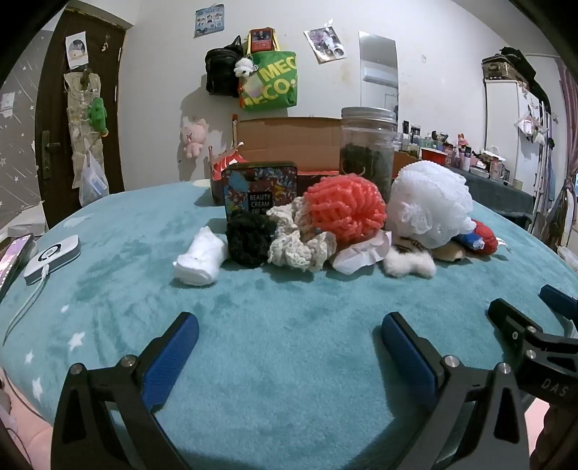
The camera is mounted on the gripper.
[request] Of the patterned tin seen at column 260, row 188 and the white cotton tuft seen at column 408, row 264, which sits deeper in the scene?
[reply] The patterned tin
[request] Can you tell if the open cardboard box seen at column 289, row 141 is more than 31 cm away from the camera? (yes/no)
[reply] Yes
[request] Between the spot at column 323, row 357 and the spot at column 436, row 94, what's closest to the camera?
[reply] The spot at column 323, row 357
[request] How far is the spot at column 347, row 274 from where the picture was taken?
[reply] Approximately 15.0 cm
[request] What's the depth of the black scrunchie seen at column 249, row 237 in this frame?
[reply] Approximately 15.1 cm
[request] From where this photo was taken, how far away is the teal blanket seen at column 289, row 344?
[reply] Approximately 9.9 cm
